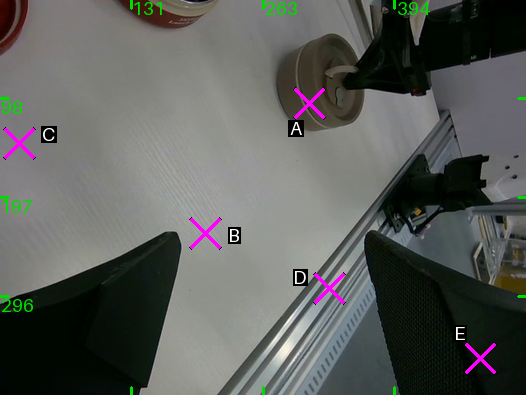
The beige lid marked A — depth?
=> Roughly 39.1 centimeters from the viewpoint.
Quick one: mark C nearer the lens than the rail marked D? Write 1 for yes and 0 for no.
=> 1
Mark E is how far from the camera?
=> About 6.6 centimeters from the camera.
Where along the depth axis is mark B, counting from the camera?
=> Looks like 34.8 centimeters.
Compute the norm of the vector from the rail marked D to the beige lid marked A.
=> Approximately 27.1 centimeters.
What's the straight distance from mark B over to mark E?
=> Close to 30.4 centimeters.
